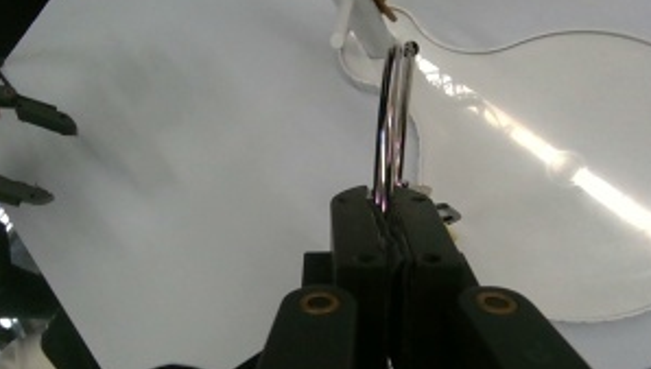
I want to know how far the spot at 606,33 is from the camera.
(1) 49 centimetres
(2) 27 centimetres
(2)
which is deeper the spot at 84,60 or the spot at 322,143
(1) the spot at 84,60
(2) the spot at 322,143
(1)
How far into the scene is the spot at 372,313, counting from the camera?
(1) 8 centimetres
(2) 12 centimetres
(1)
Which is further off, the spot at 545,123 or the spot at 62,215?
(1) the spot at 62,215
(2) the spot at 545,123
(1)
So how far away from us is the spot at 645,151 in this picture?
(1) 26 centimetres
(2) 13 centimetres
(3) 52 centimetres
(1)
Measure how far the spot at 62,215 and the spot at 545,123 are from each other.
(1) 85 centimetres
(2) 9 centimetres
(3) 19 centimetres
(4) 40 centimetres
(4)
